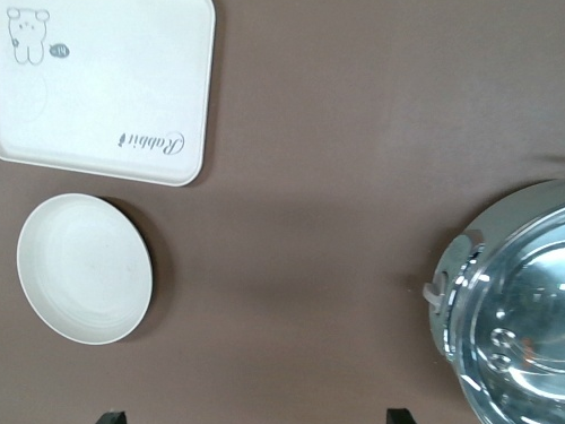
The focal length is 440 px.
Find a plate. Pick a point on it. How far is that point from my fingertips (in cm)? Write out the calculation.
Where the fingertips would meet: at (257, 417), depth ≈ 16.4 cm
Plate: at (84, 269), depth ≈ 58.1 cm
Forward = object depth - fingertip depth = 58.1 - 16.4 = 41.7 cm
Right of the fingertips ≈ -25.9 cm
Down from the fingertips ≈ -4.5 cm
Total distance = √(forward² + right² + down²) = √(41.7² + (-25.9)² + (-4.5)²) = 49.3 cm
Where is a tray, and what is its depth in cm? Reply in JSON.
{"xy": [97, 80], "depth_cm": 52.4}
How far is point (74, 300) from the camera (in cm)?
59.4
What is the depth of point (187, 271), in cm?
55.0
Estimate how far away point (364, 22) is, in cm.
44.6
